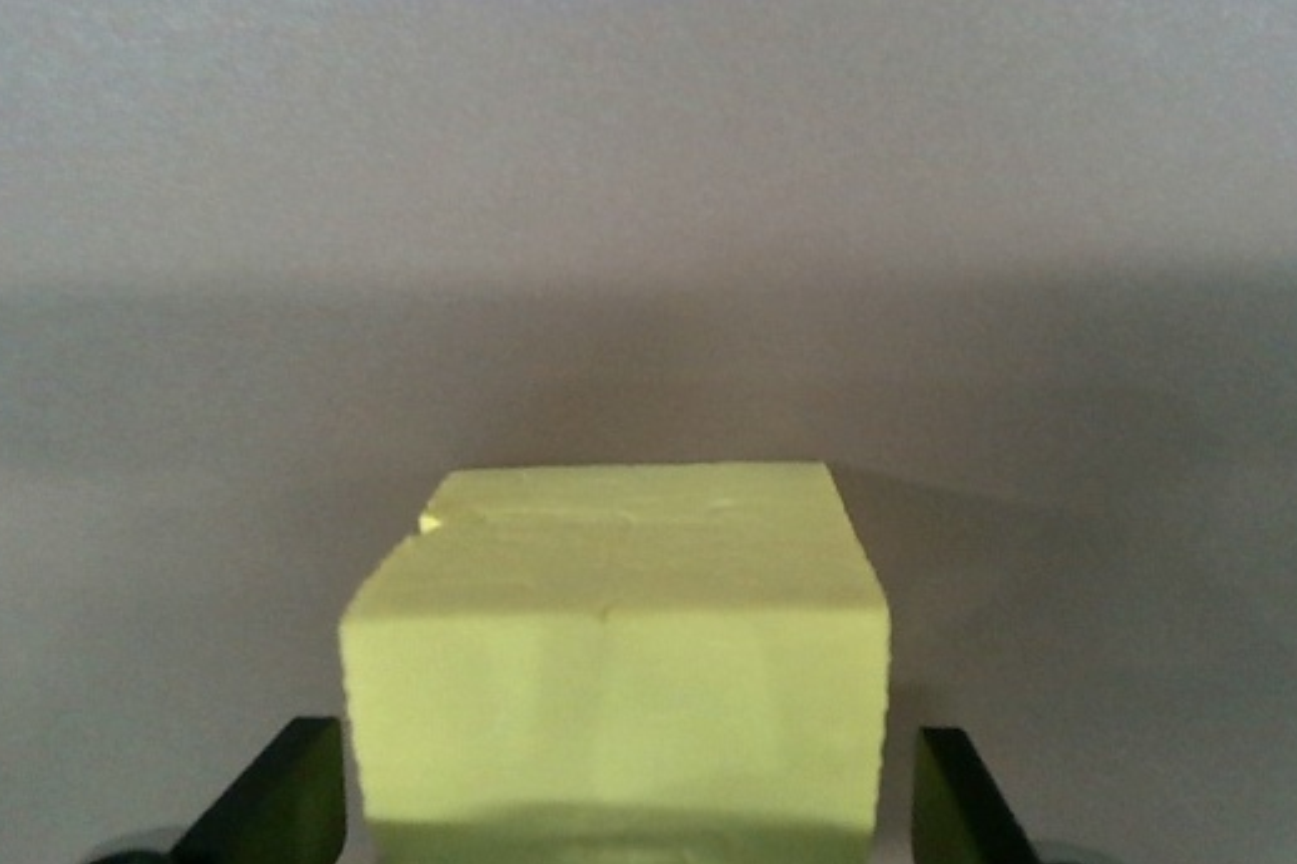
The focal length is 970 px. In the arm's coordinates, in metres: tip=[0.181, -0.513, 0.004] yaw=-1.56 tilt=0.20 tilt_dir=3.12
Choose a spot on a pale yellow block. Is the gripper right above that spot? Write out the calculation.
Pale yellow block: at (617, 702)
Spot straight below the gripper: (635, 730)
Error right in the picture ≈ 0.002 m
Error up in the picture ≈ 0.044 m
Picture right, in the arm's axes = (cos(yaw), sin(yaw)) = (cos(-1.56), sin(-1.56)) = (0.011, -1.000)
Picture up, in the arm's axes = (-sin(yaw), cos(yaw)) = (1.000, 0.011)
Move = error right × picture right + error up × picture up = 0.002 × (0.011, -1.000) + 0.044 × (1.000, 0.011) = (0.044, -0.002) m
Target = tip + move = (0.181, -0.513) + (0.044, -0.002) = (0.225, -0.515) m
Length of the move = √(0.044² + (-0.002)²) = 0.044 m
Lined up (within 0.02 m)? 0.044 ≥ 0.02, so no
